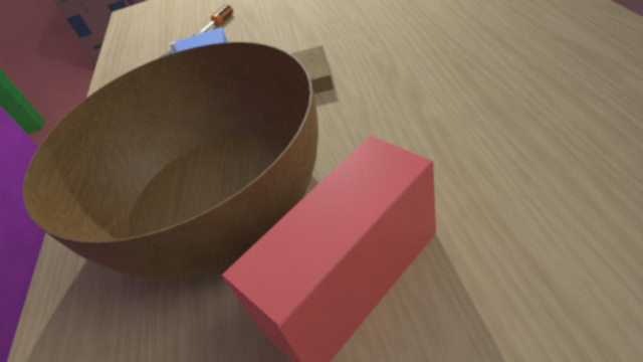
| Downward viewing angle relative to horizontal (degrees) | 45 |
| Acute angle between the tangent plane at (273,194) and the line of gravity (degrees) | 6 |
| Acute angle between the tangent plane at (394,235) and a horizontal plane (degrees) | 90 |
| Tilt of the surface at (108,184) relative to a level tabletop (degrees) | 63 |
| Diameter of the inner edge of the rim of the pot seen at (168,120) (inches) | 9.1 |
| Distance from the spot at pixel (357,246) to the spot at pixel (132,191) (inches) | 11.1 |
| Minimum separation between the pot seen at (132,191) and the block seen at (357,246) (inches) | 0.9 |
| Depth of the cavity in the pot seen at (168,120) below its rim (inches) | 3.7 |
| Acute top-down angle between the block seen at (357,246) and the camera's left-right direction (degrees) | 47 |
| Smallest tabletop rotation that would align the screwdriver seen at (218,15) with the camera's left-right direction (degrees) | 63 |
